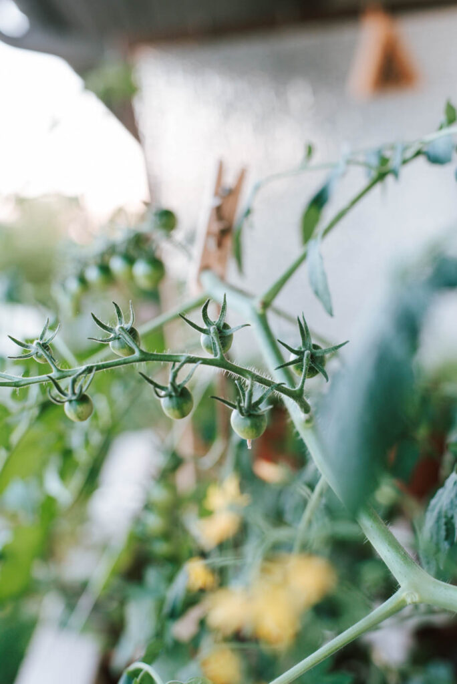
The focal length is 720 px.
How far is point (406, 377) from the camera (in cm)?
26.6
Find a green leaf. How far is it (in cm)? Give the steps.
Pixel: (319, 276)
Edge pixels: (311, 240), (329, 314)
Apparent size = sqrt((329 - 311)^2 + (314 - 240)^2) = 76 px
Physical size ≈ 3.2 cm
Depth = focal length * physical size / apparent size = 720 * 3.2 / 76 = 30.3 cm
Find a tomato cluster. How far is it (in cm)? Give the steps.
Pixel: (126, 259)
Edge pixels: (69, 296), (176, 224)
Apparent size = sqrt((176 - 69)^2 + (296 - 224)^2) = 129 px
Physical size ≈ 8.0 cm
Depth = focal length * physical size / apparent size = 720 * 8.0 / 129 = 44.7 cm
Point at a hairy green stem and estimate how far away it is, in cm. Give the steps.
Pixel: (325, 232)
Edge pixels: (256, 305), (433, 138)
Apparent size = sqrt((433 - 256)^2 + (305 - 138)^2) = 243 px
Physical size ≈ 11.2 cm
Depth = focal length * physical size / apparent size = 720 * 11.2 / 243 = 33.2 cm
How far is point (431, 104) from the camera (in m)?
0.655
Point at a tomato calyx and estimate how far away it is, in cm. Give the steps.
Pixel: (308, 353)
Edge pixels: (296, 316), (326, 381)
Apparent size = sqrt((326 - 296)^2 + (381 - 316)^2) = 72 px
Physical size ≈ 2.5 cm
Depth = focal length * physical size / apparent size = 720 * 2.5 / 72 = 25.0 cm
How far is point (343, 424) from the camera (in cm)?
25.8
